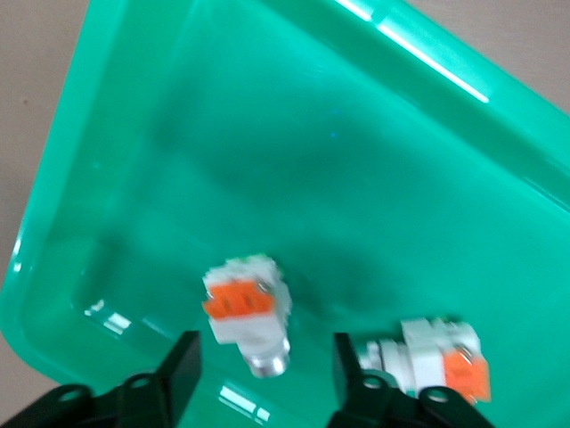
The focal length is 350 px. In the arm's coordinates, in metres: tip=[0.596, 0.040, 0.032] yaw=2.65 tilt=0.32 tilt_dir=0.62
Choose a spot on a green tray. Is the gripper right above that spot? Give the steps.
Green tray: at (331, 137)
Where the gripper would land: (269, 336)
Offset right in the picture ≈ 0.026 m
Offset up in the picture ≈ 0.092 m
Picture right, in the arm's axes = (cos(yaw), sin(yaw)) = (cos(2.65), sin(2.65)) = (-0.882, 0.472)
Picture up, in the arm's axes = (-sin(yaw), cos(yaw)) = (-0.472, -0.882)
Move = offset right · picture right + offset up · picture up = 0.026 · (-0.882, 0.472) + 0.092 · (-0.472, -0.882) = (-0.066, -0.069) m
Goal = tip + move = (0.596, 0.040) + (-0.066, -0.069) = (0.530, -0.029) m
Length of the move = √((-0.066)² + (-0.069)²) = 0.095 m
Lined up (within 0.02 m)? 0.095 ≥ 0.02, so no
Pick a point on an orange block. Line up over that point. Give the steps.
Orange block: at (238, 298)
Where the gripper would land: (269, 336)
Offset right in the picture ≈ -0.015 m
Offset up in the picture ≈ 0.020 m
Picture right, in the arm's axes = (cos(yaw), sin(yaw)) = (cos(2.65), sin(2.65)) = (-0.882, 0.472)
Picture up, in the arm's axes = (-sin(yaw), cos(yaw)) = (-0.472, -0.882)
Move = offset right · picture right + offset up · picture up = -0.015 · (-0.882, 0.472) + 0.020 · (-0.472, -0.882) = (0.004, -0.025) m
Goal = tip + move = (0.596, 0.040) + (0.004, -0.025) = (0.600, 0.015) m
Length of the move = √(0.004² + (-0.025)²) = 0.025 m
Lined up to begin with (within 0.02 m)? 0.025 ≥ 0.02, so no
